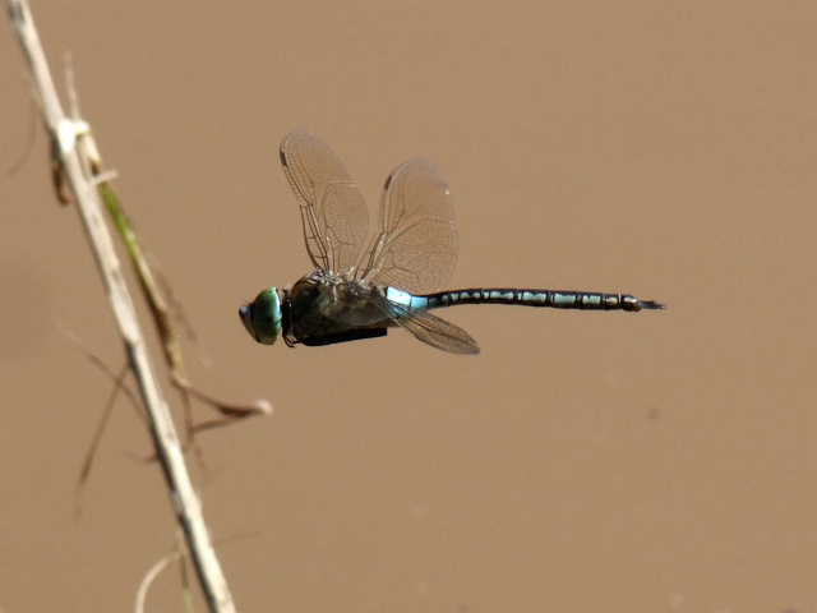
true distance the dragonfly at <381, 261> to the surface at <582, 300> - 3.6 cm
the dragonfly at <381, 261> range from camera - 29.0 cm
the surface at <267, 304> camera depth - 26.6 cm
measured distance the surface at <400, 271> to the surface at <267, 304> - 3.2 cm
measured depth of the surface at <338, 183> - 28.8 cm
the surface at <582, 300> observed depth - 29.8 cm
